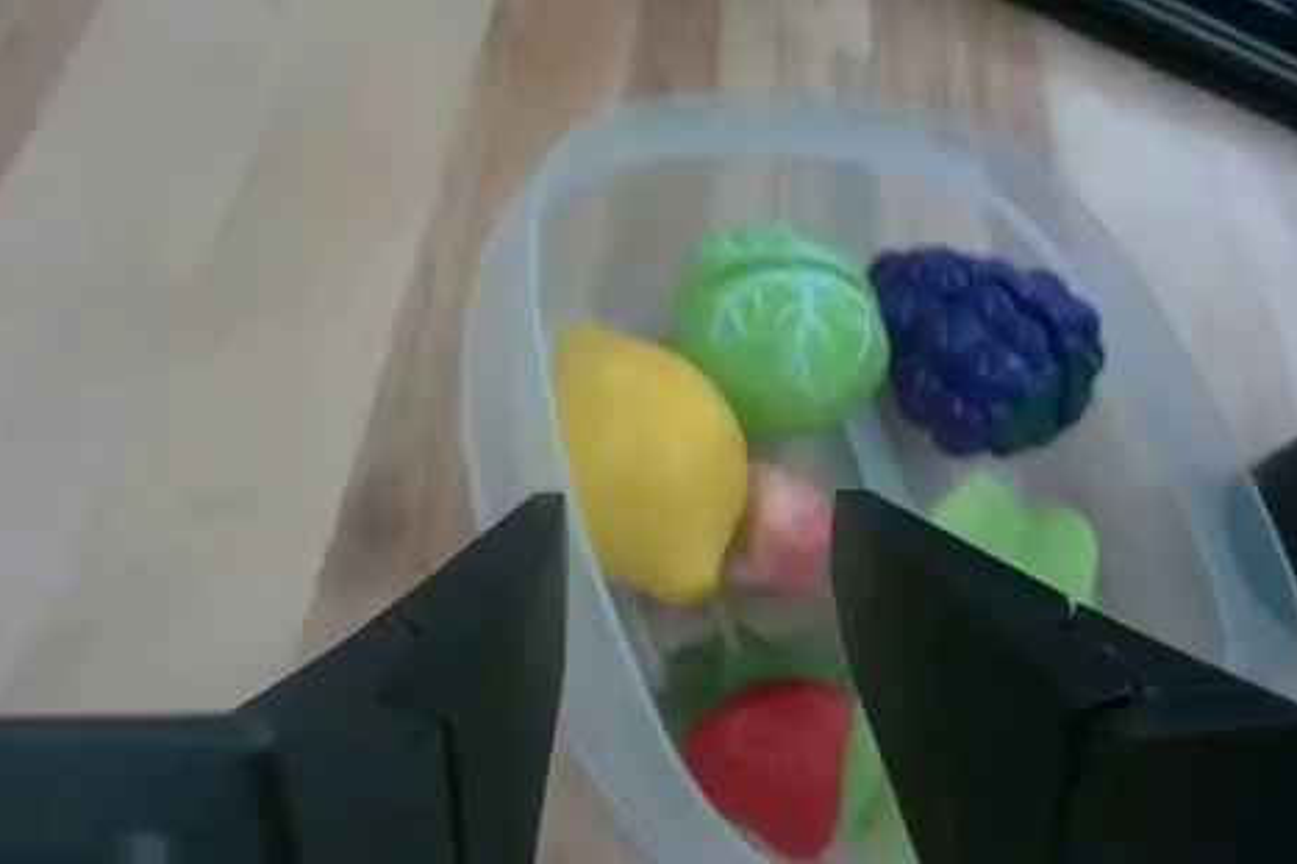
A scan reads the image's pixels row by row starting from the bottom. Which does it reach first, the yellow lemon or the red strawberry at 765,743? The red strawberry.
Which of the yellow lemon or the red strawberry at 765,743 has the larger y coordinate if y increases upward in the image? The yellow lemon.
